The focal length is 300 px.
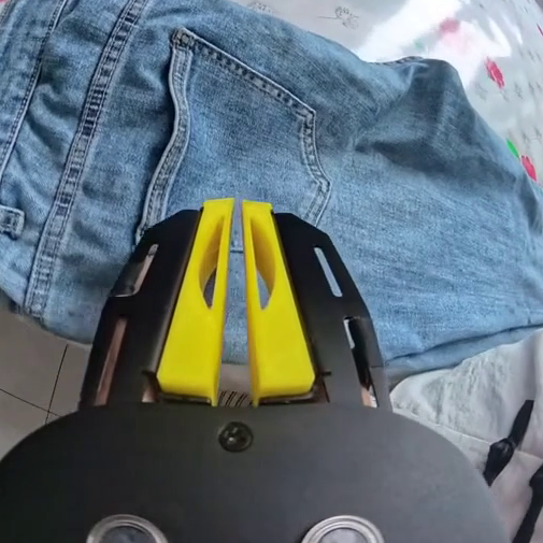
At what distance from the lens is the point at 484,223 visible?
1.342ft

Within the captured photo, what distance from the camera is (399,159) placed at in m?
0.321

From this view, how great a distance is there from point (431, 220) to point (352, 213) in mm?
135

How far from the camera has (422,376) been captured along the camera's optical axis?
0.336 m

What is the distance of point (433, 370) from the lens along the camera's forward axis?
344mm

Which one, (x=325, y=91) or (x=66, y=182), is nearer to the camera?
(x=66, y=182)

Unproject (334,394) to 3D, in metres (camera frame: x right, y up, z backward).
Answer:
(0.015, -0.029, -0.068)

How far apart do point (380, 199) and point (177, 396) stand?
295 millimetres

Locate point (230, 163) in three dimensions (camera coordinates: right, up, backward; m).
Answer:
(-0.031, 0.081, -0.217)

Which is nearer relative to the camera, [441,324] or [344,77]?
[344,77]

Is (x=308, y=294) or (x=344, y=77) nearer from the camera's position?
(x=308, y=294)

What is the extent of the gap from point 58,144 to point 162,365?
0.179 meters

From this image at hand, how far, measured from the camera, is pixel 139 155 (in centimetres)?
17.1

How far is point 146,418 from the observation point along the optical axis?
2.14 inches

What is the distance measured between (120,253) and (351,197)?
216 millimetres

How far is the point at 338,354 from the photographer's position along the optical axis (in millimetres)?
75

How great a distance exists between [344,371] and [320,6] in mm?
419

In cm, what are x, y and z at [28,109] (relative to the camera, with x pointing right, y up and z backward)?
(-16.9, 10.4, -14.5)

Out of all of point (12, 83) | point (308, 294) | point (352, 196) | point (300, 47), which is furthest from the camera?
point (352, 196)

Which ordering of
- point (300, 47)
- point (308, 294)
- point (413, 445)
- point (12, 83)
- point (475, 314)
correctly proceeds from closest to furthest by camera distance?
1. point (413, 445)
2. point (308, 294)
3. point (12, 83)
4. point (300, 47)
5. point (475, 314)

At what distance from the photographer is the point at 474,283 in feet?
1.303

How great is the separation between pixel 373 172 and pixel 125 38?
0.891ft

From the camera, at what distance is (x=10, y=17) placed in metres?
0.111
